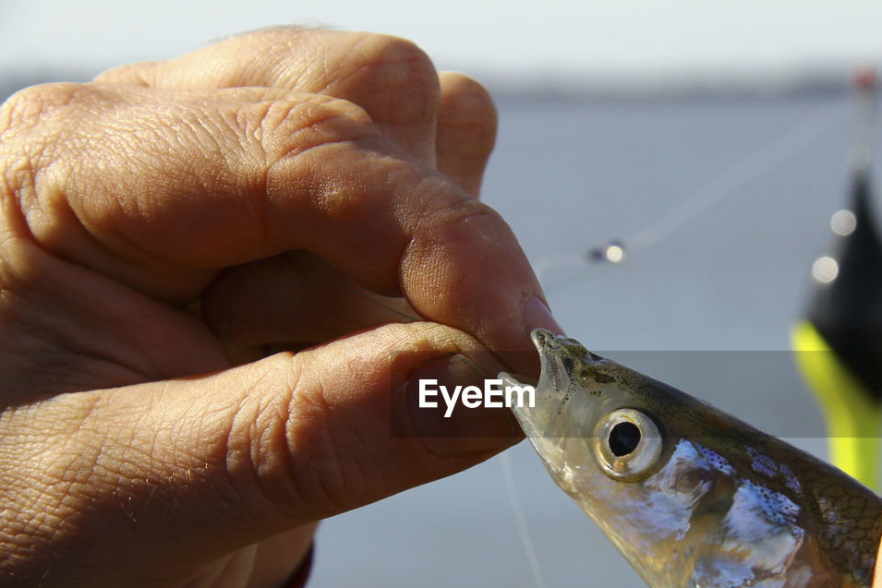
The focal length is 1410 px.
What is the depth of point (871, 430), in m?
0.322
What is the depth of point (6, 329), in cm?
14.3
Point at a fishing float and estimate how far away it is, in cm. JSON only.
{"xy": [854, 320], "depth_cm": 32.8}
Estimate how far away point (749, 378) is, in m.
0.447
